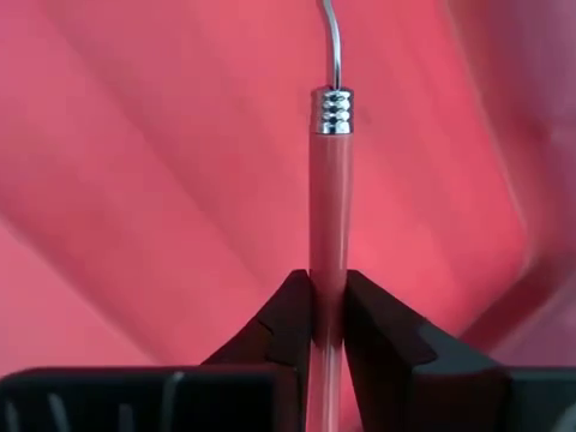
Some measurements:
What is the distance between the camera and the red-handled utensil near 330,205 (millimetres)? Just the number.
91
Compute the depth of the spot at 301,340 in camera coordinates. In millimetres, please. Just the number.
67
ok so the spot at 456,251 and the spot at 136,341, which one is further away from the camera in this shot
spot at 456,251
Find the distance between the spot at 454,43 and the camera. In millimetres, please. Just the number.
149
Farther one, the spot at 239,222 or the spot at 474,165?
spot at 474,165
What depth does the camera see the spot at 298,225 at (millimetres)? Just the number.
147
